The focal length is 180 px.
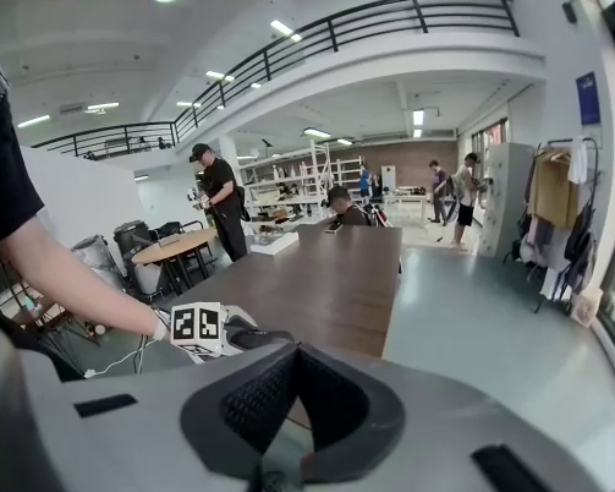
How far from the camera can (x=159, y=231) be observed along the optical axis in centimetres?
278.8

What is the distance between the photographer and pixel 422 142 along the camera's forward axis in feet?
16.66

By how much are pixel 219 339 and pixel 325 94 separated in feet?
10.42

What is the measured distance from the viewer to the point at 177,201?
5173 mm

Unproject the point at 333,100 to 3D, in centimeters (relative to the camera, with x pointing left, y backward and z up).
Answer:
(-51.8, -307.4, 278.8)

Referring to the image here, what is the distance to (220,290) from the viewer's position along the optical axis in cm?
71.0

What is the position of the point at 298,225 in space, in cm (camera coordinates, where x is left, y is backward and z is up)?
(6.8, -149.1, 16.4)

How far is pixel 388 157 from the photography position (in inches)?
228.69

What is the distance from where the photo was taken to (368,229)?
4.062 ft

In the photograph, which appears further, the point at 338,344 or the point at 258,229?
the point at 258,229

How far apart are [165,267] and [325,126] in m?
4.96

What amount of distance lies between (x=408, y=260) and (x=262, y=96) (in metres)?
3.55

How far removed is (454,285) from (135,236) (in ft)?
13.88

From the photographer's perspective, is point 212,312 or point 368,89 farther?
point 368,89

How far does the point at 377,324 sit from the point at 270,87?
339.9 centimetres

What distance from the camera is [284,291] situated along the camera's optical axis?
2.163ft

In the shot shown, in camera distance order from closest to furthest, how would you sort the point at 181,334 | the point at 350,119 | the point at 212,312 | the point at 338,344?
the point at 181,334 < the point at 212,312 < the point at 338,344 < the point at 350,119

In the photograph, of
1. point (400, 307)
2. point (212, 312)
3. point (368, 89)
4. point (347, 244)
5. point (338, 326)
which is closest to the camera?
point (212, 312)

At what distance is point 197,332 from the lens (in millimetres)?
256

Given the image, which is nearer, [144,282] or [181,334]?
[181,334]

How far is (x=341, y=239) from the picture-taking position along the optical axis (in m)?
1.11

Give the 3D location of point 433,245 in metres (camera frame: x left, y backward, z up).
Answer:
(-2.343, -3.105, 0.033)

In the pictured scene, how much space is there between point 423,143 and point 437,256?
4469mm
